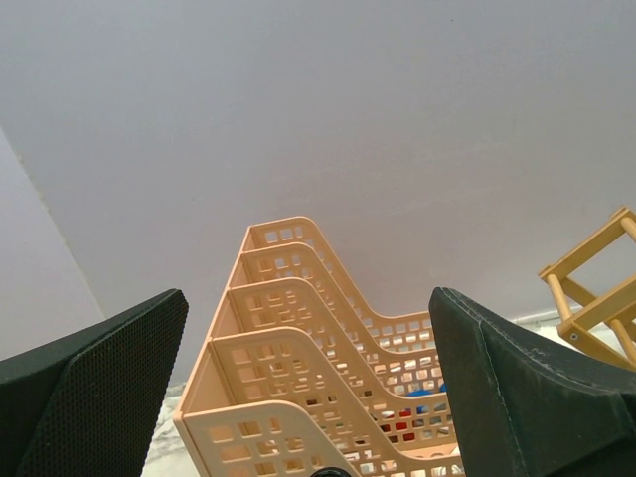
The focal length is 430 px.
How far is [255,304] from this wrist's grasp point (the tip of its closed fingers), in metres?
0.298

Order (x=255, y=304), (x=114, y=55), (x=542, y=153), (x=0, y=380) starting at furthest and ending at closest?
(x=542, y=153) > (x=114, y=55) > (x=255, y=304) > (x=0, y=380)

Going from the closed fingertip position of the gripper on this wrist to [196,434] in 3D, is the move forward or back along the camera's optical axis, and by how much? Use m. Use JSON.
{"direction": "forward", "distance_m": 0.137}

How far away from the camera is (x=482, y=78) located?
0.546m

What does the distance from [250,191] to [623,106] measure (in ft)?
1.704

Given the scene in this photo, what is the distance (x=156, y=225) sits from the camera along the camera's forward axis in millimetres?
621

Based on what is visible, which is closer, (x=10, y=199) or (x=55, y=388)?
(x=55, y=388)

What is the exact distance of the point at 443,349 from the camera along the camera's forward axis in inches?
5.32

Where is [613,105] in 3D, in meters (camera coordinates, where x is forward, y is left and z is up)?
(0.566, -0.398, 0.179)

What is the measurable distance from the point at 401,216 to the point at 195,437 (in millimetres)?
429

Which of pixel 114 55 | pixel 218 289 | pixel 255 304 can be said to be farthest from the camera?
pixel 218 289

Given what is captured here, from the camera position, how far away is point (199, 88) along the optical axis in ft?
1.788

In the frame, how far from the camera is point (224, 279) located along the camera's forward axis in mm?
662

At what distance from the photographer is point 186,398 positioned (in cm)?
29.8

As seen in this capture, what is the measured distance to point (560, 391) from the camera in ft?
0.226

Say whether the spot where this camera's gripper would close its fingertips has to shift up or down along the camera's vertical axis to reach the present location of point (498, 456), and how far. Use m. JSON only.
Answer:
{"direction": "down", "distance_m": 0.028}

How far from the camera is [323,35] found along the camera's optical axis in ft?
1.709

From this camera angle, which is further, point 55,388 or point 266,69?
point 266,69

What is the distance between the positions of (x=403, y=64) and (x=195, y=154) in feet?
0.967

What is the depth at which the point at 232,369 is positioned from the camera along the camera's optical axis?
362mm

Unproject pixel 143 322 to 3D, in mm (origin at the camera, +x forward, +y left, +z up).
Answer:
(115, 47, -22)

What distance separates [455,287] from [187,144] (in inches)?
17.89

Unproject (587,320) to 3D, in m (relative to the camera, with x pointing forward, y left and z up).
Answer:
(0.431, -0.277, -0.084)

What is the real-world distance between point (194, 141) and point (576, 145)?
524mm

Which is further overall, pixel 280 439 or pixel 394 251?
pixel 394 251

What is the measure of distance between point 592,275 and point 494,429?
71.0 centimetres

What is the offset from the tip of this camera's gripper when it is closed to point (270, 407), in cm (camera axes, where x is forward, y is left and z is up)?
(12.9, 2.7, -8.9)
